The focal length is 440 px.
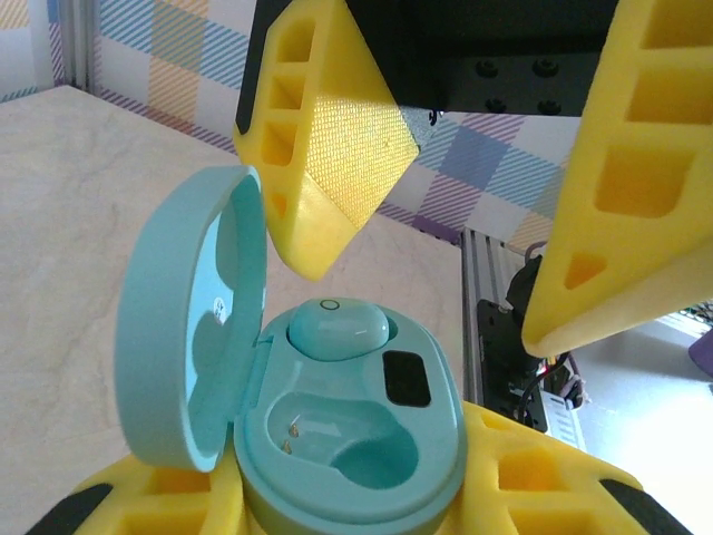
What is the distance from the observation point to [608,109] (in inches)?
2.51

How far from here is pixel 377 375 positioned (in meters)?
0.08

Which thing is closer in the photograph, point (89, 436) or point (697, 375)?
point (89, 436)

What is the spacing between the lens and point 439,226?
811 millimetres

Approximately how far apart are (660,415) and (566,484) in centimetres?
65.6

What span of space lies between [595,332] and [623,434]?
56.2cm

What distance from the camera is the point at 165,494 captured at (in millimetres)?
65

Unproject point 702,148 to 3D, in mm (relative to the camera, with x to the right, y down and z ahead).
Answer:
(47, -16, 58)

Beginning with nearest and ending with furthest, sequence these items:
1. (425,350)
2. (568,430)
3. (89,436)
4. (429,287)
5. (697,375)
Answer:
(425,350) → (89,436) → (568,430) → (429,287) → (697,375)

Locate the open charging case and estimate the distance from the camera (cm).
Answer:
(433,468), 6.4 cm

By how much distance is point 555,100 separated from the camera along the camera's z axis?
0.403 feet

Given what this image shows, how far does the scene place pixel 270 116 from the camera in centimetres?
10.1

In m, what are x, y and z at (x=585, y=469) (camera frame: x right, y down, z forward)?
(0.034, 0.029, 0.063)

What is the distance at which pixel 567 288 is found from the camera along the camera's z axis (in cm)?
6.6

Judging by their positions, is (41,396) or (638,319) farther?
(41,396)

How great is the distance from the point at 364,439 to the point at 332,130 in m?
0.07

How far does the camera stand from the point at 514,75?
121 mm
